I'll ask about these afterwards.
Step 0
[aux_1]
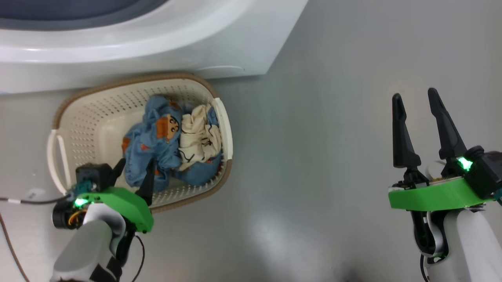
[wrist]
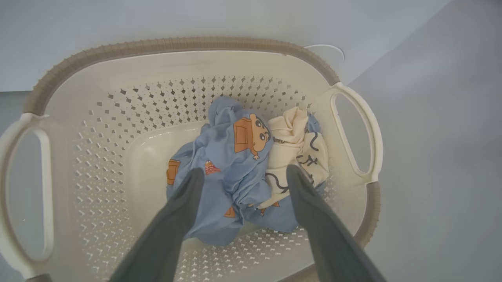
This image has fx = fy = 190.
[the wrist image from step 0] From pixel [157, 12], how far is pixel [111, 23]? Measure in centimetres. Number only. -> 4.4
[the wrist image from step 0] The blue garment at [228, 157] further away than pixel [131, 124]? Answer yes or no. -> no
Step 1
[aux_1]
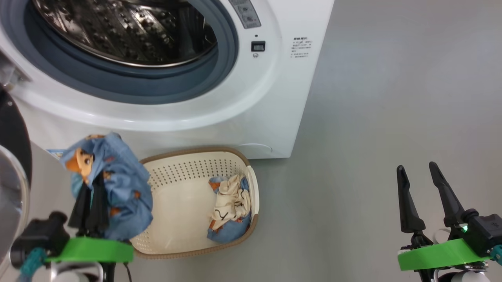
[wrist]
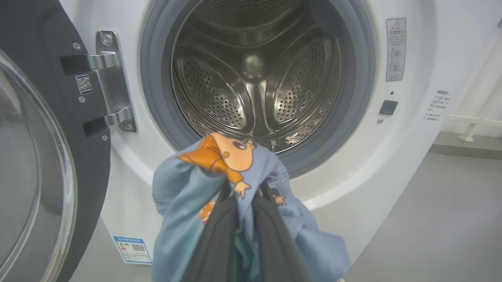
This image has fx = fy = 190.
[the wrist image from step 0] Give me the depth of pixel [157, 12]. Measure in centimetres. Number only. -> 16.5
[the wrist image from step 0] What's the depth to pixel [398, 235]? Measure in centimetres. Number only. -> 34.3
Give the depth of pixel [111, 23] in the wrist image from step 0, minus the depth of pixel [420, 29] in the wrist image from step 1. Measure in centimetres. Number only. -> -6.8
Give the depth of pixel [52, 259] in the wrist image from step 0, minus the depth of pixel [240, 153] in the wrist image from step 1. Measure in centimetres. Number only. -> 3.6
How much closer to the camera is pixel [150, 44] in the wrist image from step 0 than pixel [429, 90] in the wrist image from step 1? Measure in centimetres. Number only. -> 8.1
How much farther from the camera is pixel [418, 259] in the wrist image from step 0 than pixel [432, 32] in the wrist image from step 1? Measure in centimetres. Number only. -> 11.0
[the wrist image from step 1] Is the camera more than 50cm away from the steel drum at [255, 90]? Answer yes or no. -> yes
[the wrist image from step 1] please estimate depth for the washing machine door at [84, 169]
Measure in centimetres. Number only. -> 22.5
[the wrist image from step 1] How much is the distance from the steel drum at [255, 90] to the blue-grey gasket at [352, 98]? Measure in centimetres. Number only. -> 37.2
